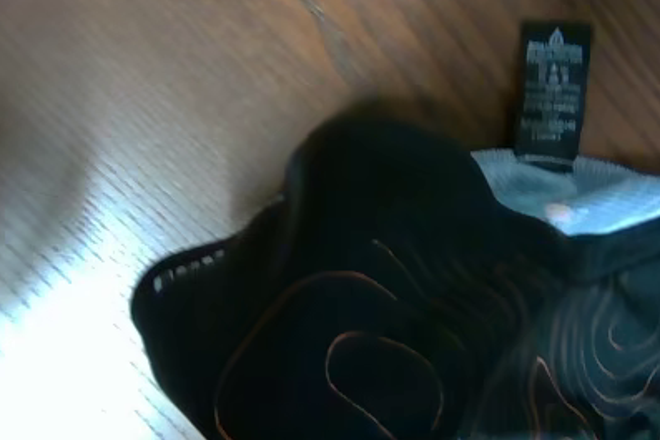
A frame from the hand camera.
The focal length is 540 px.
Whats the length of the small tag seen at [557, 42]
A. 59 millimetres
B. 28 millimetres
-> A.
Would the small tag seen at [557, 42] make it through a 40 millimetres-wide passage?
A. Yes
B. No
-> A.
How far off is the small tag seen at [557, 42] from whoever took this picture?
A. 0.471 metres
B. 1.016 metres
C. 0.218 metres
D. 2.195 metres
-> C.
